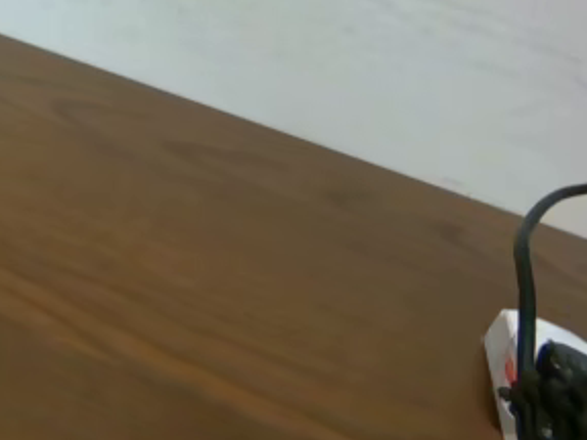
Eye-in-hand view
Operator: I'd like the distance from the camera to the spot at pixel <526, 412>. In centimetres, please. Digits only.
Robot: 9.7
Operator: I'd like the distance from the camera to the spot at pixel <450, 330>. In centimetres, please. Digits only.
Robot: 44.8
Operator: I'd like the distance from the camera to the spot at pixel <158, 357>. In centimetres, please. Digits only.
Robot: 33.9
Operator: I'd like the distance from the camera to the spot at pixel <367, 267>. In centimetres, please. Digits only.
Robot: 47.8
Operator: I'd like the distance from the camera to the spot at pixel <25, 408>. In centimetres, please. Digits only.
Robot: 28.4
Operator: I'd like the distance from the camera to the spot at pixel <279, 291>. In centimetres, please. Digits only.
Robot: 42.0
